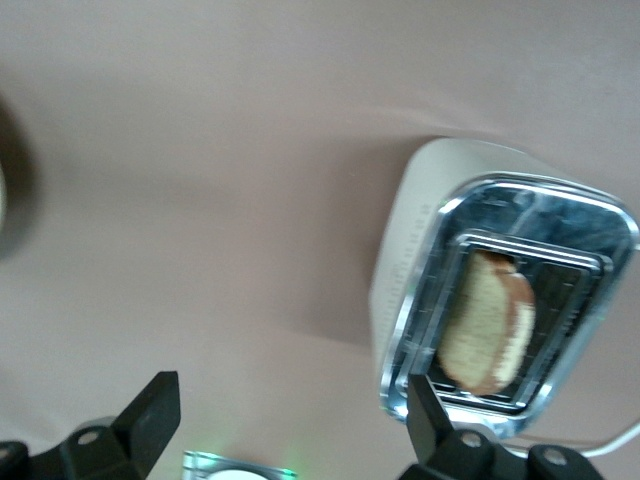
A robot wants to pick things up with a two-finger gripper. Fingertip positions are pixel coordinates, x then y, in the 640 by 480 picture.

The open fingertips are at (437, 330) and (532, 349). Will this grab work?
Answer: Yes

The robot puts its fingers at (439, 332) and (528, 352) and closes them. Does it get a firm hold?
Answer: Yes

